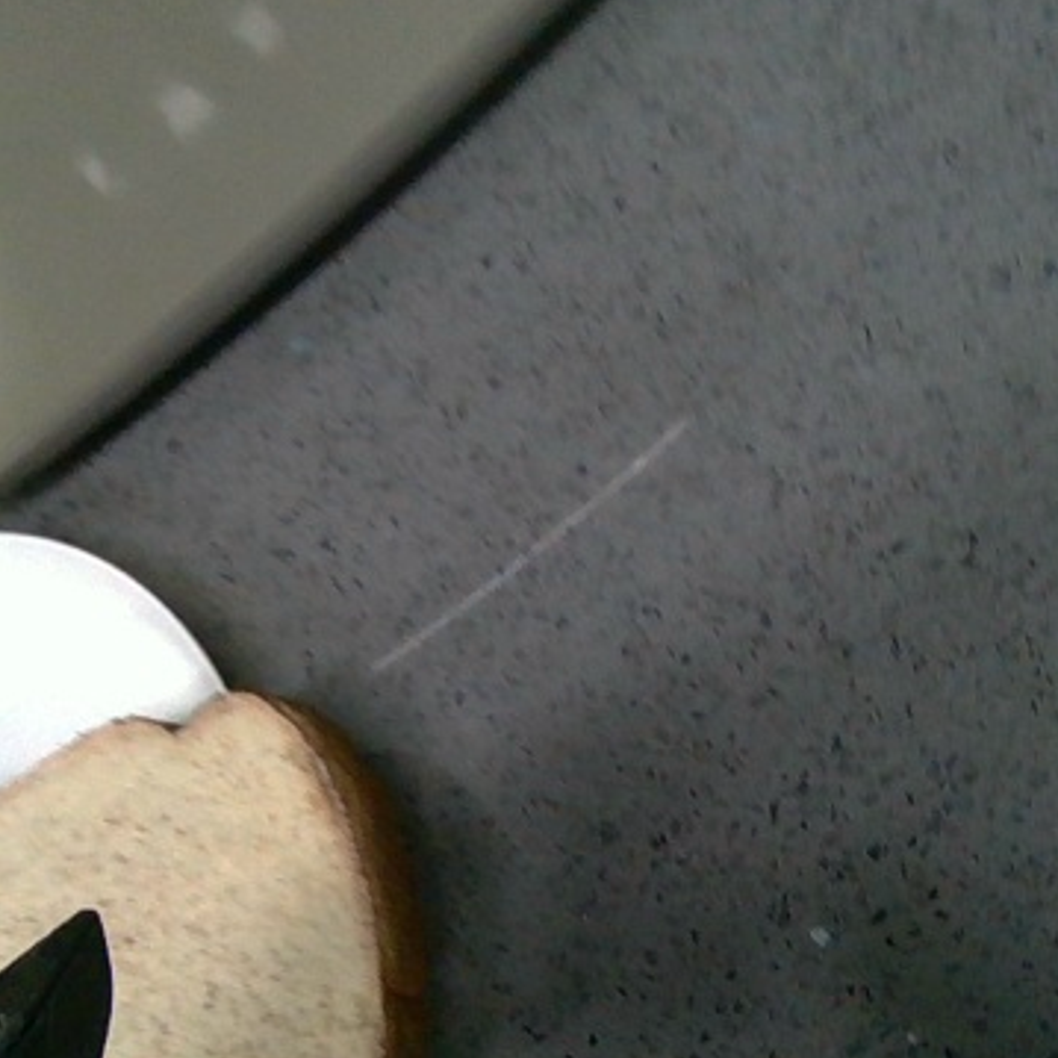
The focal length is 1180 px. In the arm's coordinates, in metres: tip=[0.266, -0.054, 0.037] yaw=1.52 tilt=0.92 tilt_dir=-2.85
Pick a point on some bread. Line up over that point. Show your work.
Bread: at (228, 841)
Spot straight below the gripper: (781, 1014)
Gap right in the picture ≈ -0.089 m
Gap up in the picture ≈ 0.028 m
Picture right, in the arm's axes = (cos(yaw), sin(yaw)) = (cos(1.52), sin(1.52)) = (0.051, 0.999)
Picture up, in the arm's axes = (-sin(yaw), cos(yaw)) = (-0.999, 0.051)
Move = gap right × picture right + gap up × picture up = -0.089 × (0.051, 0.999) + 0.028 × (-0.999, 0.051) = (-0.033, -0.087) m
New position = tip + move = (0.266, -0.054) + (-0.033, -0.087) = (0.233, -0.141) m
Length of the move = √((-0.033)² + (-0.087)²) = 0.093 m
Lined up already (within 0.02 m)? 0.093 ≥ 0.02, so no
